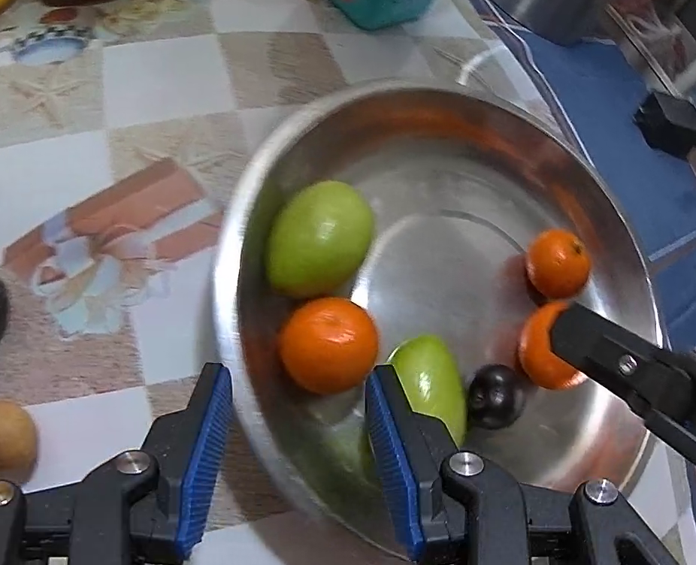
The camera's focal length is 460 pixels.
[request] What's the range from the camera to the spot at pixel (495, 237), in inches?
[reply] Looks like 9.4 inches.
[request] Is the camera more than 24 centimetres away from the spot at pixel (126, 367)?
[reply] no
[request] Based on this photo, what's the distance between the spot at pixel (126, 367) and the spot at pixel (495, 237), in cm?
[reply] I get 19.1 centimetres.
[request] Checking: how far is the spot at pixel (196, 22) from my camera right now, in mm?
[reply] It's about 231 millimetres away.
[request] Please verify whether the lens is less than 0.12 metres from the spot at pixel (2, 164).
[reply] no
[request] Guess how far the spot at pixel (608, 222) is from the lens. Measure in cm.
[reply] It's 23.9 centimetres away.
